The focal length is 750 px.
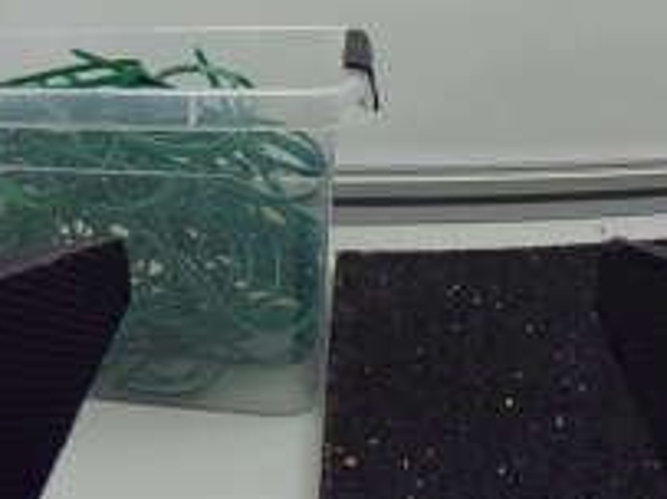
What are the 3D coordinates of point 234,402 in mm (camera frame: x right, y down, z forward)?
(-51, 82, 385)

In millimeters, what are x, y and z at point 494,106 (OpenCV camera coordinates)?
(139, -121, 624)

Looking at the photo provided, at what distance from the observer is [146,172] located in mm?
314

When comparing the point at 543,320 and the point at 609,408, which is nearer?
the point at 609,408

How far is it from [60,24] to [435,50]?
12.97 inches

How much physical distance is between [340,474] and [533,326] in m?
0.166

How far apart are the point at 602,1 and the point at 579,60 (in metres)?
0.055

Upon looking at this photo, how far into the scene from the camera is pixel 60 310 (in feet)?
0.294

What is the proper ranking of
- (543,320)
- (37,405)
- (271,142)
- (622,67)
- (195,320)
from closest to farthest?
(37,405) < (271,142) < (195,320) < (543,320) < (622,67)

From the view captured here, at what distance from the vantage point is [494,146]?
2.097 feet

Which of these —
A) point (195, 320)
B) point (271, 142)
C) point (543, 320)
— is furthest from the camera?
point (543, 320)

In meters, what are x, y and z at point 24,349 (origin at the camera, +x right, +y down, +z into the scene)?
(-0.036, 0.013, 0.082)

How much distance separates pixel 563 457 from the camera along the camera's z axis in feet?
1.072

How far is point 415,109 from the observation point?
0.627 m

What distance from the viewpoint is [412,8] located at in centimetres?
58.8

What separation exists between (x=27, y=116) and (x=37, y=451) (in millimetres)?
244

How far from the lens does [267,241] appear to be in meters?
0.333

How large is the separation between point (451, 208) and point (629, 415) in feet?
0.987

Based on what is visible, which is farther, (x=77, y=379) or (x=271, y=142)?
(x=271, y=142)

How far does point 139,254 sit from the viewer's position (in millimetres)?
336

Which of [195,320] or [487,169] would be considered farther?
[487,169]

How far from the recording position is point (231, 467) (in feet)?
1.138

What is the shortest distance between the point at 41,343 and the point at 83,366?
0.042 ft
